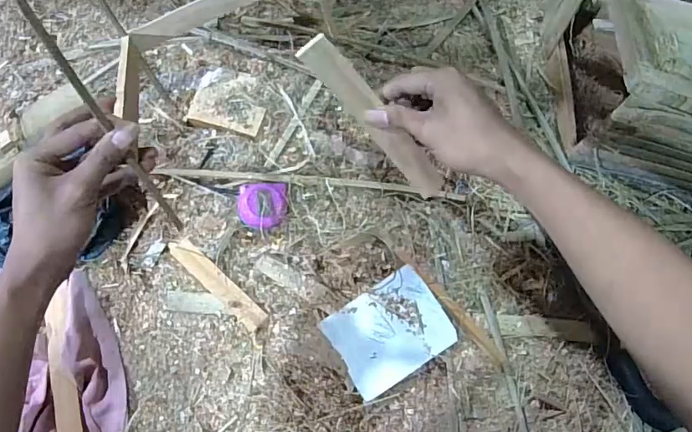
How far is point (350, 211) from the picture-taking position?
654 millimetres

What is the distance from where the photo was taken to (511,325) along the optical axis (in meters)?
0.612

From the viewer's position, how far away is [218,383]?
22.59 inches

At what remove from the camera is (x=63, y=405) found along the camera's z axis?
52.4cm

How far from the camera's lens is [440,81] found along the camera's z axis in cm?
41.3

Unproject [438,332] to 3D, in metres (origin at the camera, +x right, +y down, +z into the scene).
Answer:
(0.110, 0.133, 0.590)

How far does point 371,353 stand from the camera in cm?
57.7

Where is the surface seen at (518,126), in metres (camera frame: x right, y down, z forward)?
(0.247, -0.137, 0.707)

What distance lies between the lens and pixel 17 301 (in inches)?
11.46

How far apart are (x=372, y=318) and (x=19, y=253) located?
39.3 cm

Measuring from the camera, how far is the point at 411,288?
60.0 cm

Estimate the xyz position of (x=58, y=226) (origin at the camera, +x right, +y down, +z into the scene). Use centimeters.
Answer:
(-19.6, 0.0, 31.8)

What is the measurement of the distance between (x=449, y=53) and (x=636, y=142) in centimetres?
32.0

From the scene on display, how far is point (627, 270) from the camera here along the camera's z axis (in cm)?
30.0
